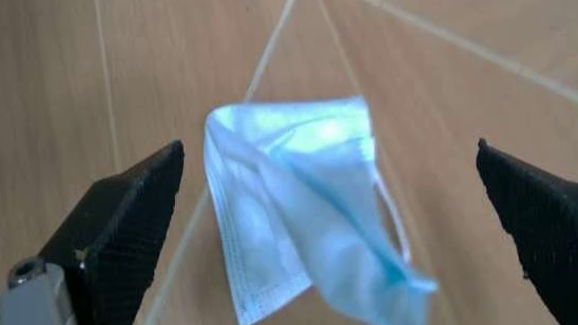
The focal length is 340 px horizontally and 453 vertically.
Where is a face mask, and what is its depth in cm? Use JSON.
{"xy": [294, 180], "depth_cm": 20.1}
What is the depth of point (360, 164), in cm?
20.8
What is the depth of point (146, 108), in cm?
22.2
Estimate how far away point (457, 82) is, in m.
0.24
